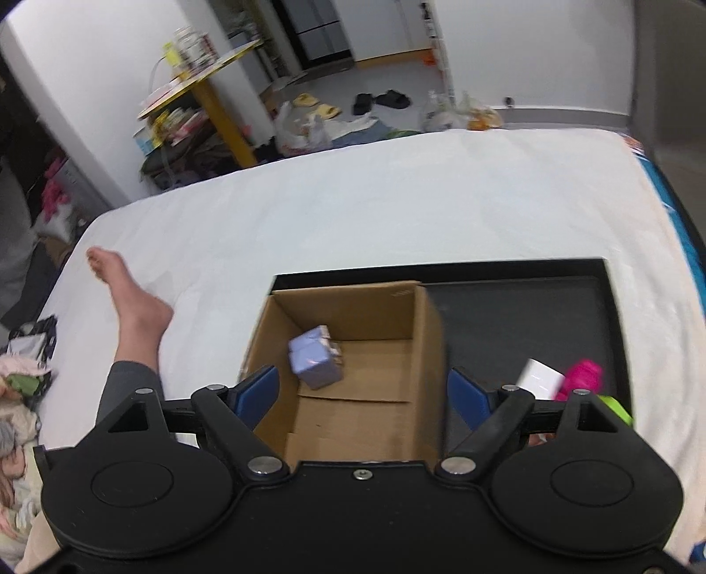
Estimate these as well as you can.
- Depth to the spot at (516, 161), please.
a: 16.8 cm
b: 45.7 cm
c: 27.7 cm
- b
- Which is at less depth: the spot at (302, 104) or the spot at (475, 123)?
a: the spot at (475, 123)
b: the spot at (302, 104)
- a
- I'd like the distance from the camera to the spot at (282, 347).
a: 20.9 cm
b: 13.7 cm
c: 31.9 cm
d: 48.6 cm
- c
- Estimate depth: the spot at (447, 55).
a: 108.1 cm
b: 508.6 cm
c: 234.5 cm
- a
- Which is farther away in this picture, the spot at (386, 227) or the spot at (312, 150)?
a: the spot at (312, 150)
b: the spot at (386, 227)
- a
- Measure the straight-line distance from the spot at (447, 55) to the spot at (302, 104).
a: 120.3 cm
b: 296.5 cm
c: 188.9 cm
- a
